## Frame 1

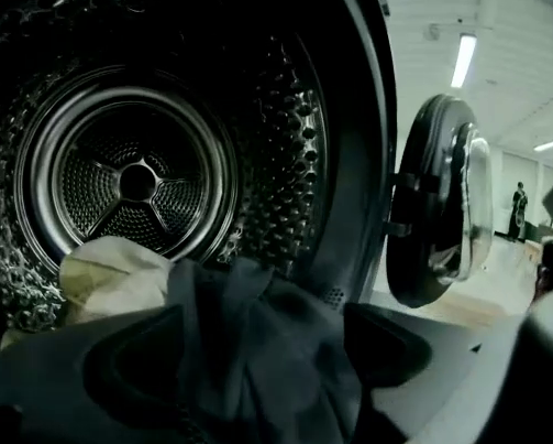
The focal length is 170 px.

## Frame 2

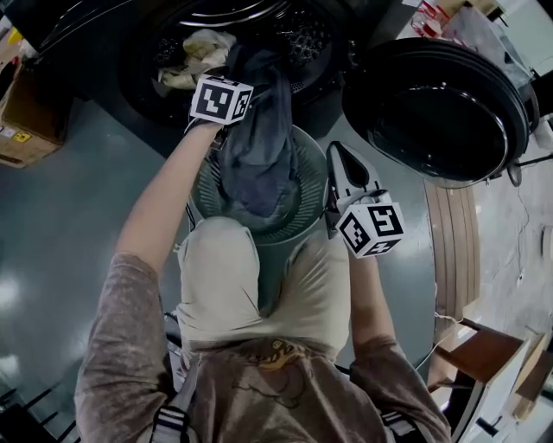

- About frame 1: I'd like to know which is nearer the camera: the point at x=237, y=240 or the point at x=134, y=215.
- The point at x=134, y=215
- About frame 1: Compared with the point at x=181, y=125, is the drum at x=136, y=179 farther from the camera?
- No
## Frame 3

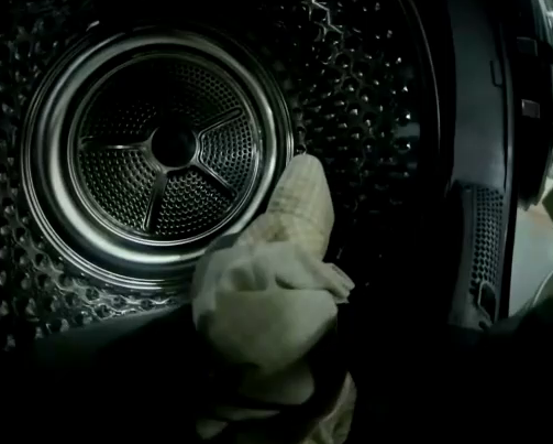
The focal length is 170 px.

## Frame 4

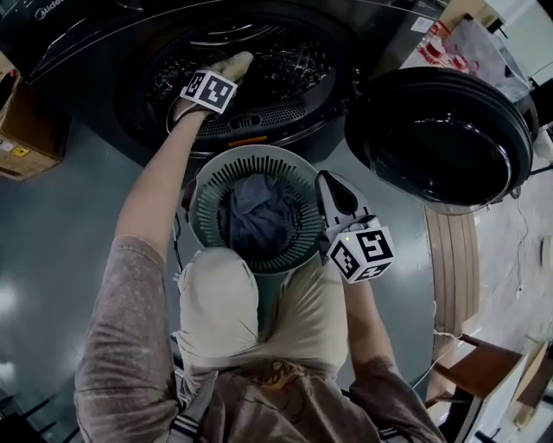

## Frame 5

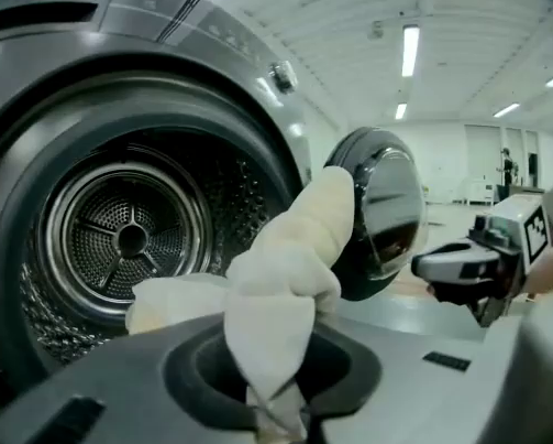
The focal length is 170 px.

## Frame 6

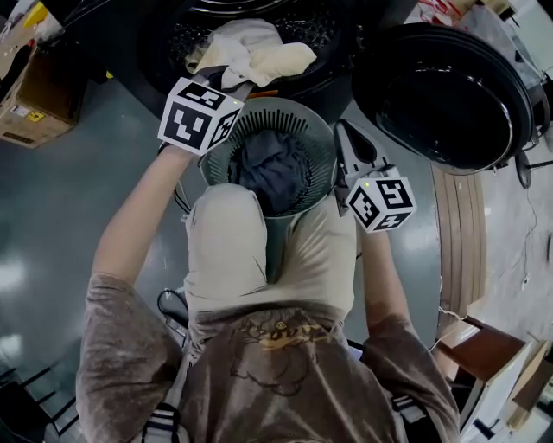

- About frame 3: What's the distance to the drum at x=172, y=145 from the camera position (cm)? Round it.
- 28 cm
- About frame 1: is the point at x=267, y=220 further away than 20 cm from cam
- Yes
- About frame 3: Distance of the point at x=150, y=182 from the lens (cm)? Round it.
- 27 cm
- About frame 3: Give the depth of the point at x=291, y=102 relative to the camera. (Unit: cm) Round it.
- 37 cm
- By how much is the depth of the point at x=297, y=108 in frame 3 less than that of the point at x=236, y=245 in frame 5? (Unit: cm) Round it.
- 20 cm
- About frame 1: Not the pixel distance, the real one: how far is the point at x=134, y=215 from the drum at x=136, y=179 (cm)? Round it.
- 9 cm
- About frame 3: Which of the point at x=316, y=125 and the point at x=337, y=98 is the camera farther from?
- The point at x=316, y=125
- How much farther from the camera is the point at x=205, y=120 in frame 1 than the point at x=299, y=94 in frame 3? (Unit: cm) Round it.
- 7 cm
